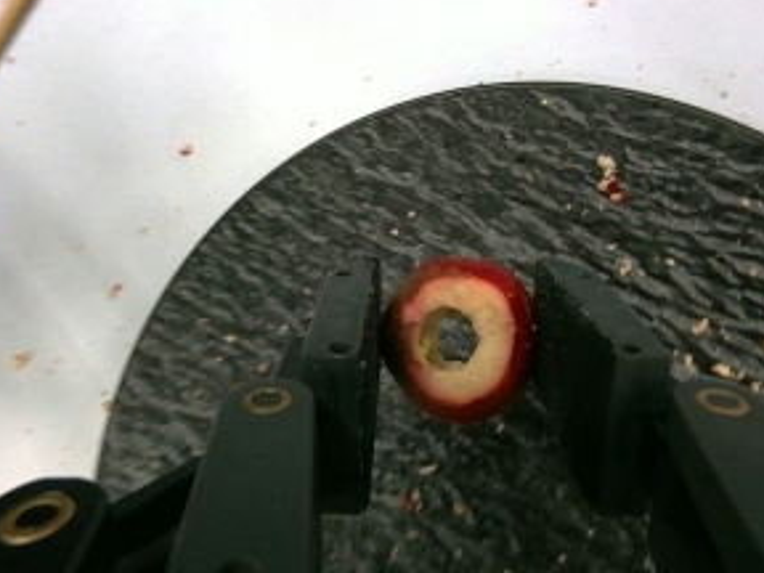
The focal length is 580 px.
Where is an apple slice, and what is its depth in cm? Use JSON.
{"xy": [460, 391], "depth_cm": 9.7}
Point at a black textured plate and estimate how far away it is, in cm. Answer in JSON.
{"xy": [746, 245], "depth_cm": 13.3}
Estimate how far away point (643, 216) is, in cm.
14.2
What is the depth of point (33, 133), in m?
0.23
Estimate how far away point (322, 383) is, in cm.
7.2
